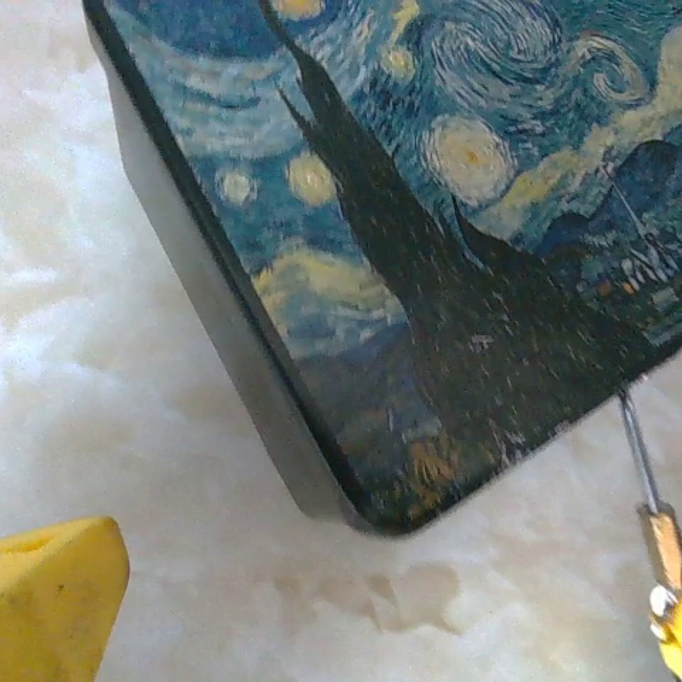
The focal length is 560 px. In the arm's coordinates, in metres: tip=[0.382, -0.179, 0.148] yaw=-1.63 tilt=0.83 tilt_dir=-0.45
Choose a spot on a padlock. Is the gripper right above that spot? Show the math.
Padlock: at (661, 540)
Where the gripper would land: (266, 530)
Error right in the image ≈ 0.128 m
Error up in the image ≈ -0.002 m
Image right, in the arm's axes = (cos(yaw), sin(yaw)) = (cos(-1.63), sin(-1.63)) = (-0.059, -0.998)
Image up, in the arm's axes = (-sin(yaw), cos(yaw)) = (0.998, -0.059)
Move = error right × image right + error up × image up = 0.128 × (-0.059, -0.998) + (-0.002) × (0.998, -0.059) = (-0.010, -0.128) m
New position = tip + move = (0.382, -0.179) + (-0.010, -0.128) = (0.372, -0.307) m
Length of the move = √((-0.010)² + (-0.128)²) = 0.128 m
Lined up (within 0.02 m)? 0.128 ≥ 0.02, so no
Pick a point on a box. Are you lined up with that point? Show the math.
Box: at (452, 242)
Where the gripper would land: (266, 530)
Error right in the image ≈ 0.034 m
Error up in the image ≈ 0.085 m
Image right, in the arm's axes = (cos(yaw), sin(yaw)) = (cos(-1.63), sin(-1.63)) = (-0.059, -0.998)
Image up, in the arm's axes = (-sin(yaw), cos(yaw)) = (0.998, -0.059)
Move = error right × image right + error up × image up = 0.034 × (-0.059, -0.998) + 0.085 × (0.998, -0.059) = (0.083, -0.039) m
New position = tip + move = (0.382, -0.179) + (0.083, -0.039) = (0.465, -0.218) m
Length of the move = √(0.083² + (-0.039)²) = 0.092 m
Lined up (within 0.02 m)? 0.092 ≥ 0.02, so no
